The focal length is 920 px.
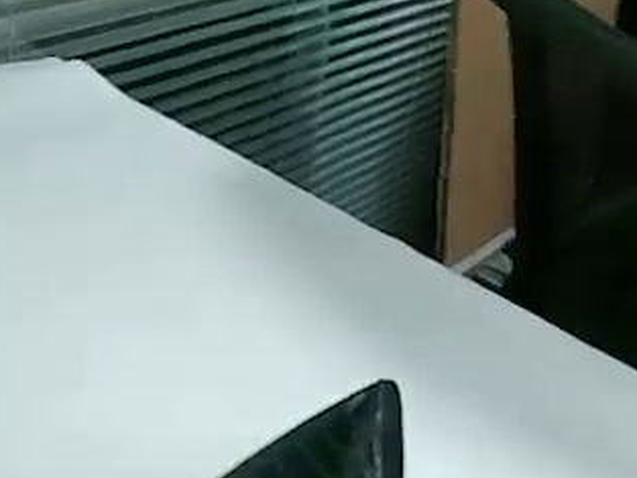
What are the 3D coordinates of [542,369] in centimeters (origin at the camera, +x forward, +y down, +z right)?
(53.4, 7.8, 13.3)

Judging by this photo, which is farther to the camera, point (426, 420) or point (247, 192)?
point (247, 192)

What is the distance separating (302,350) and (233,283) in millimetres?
72

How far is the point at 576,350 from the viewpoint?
55.0cm

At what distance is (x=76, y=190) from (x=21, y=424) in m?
0.210

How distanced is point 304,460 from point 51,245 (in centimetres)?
51.1

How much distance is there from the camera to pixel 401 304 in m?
0.574

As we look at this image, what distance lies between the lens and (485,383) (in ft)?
1.711

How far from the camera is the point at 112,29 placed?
3.147ft

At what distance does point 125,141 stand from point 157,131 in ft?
0.091

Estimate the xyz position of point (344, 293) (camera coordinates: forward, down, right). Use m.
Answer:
(0.580, 0.035, 0.016)

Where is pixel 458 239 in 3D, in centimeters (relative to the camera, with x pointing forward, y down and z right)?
(151.8, -0.1, 23.3)

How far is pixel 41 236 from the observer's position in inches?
23.77

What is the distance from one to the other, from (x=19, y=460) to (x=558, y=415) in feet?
0.911

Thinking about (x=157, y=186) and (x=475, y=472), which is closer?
(x=475, y=472)

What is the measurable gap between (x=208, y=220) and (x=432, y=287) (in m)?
0.157

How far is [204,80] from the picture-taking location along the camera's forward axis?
1.081m

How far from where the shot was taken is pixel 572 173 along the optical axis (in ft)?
2.092

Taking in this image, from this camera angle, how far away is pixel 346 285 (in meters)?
0.586

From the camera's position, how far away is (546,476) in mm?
467
